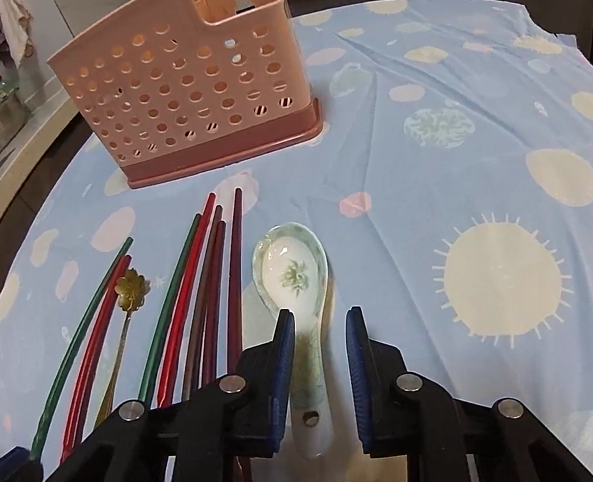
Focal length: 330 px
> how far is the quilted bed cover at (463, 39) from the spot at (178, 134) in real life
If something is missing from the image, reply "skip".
skip
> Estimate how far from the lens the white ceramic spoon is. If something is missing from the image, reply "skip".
roughly 16cm
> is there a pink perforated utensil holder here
yes
